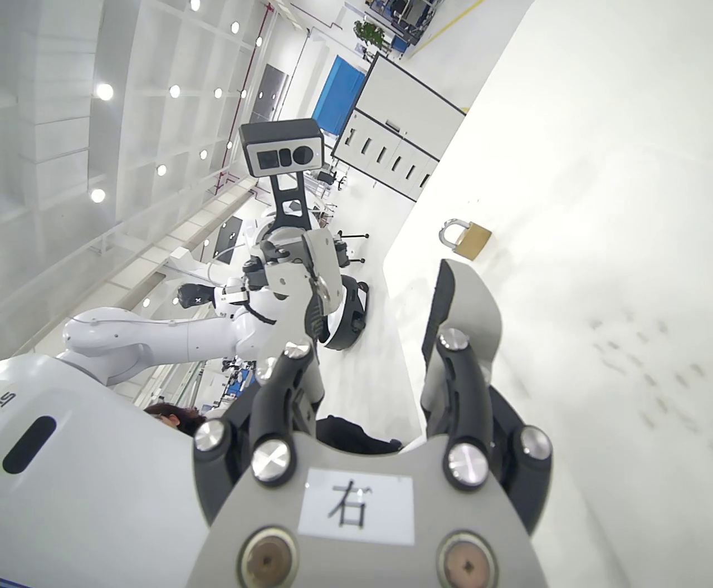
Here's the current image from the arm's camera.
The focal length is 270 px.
<question>Let me know the depth of the brass padlock at pixel (470, 239). [centimetres]</question>
<answer>About 32.9 centimeters.</answer>
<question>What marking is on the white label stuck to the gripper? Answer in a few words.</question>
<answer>The black character 右</answer>
<question>Tell which is farther away: pixel (546, 129) or pixel (576, 232).</question>
<answer>Pixel (546, 129).</answer>
<question>Is pixel (161, 476) nearer to the point the photo was taken from than pixel (135, 548)?</question>
<answer>No.</answer>
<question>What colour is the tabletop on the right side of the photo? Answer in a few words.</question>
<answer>White, with faint grey smudges</answer>
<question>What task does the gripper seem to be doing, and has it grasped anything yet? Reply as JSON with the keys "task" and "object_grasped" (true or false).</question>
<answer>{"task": "reaching towards an object on the table, perhaps to pick it up", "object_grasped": false}</answer>
